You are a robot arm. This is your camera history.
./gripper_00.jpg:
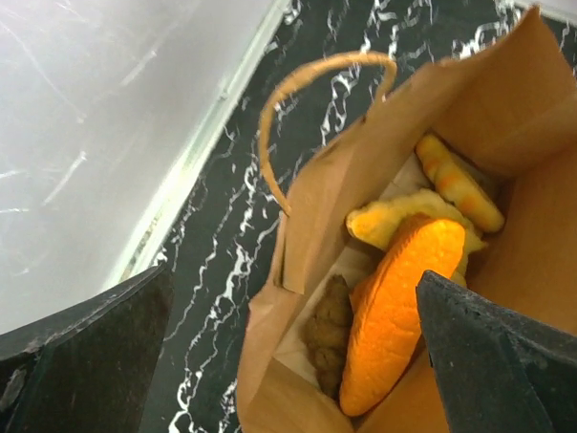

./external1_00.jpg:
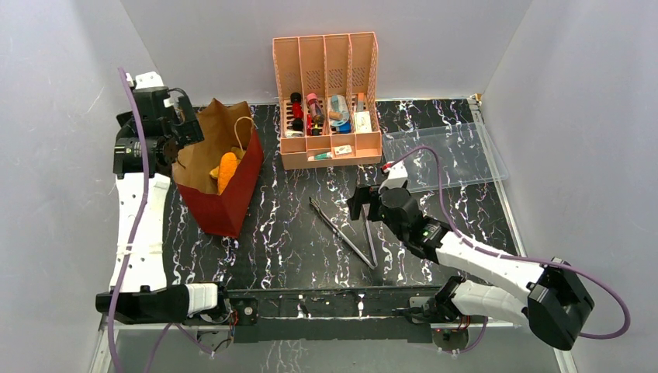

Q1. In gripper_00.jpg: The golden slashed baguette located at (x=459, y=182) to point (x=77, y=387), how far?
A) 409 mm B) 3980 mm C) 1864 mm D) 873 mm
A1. A

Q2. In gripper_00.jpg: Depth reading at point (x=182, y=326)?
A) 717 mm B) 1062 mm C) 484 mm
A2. C

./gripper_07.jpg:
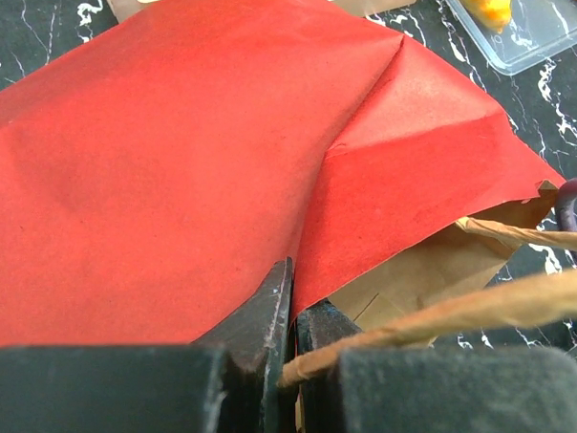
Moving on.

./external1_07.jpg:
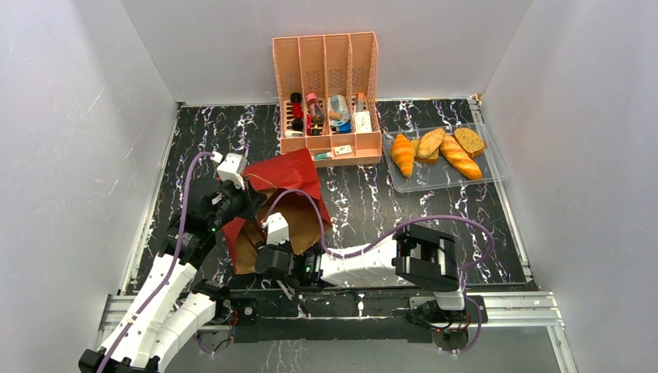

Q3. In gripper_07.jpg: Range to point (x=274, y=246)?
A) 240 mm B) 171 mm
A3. B

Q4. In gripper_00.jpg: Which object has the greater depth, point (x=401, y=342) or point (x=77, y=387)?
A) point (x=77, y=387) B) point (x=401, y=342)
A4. B

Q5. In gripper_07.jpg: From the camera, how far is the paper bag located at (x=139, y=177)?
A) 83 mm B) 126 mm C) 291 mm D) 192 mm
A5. D

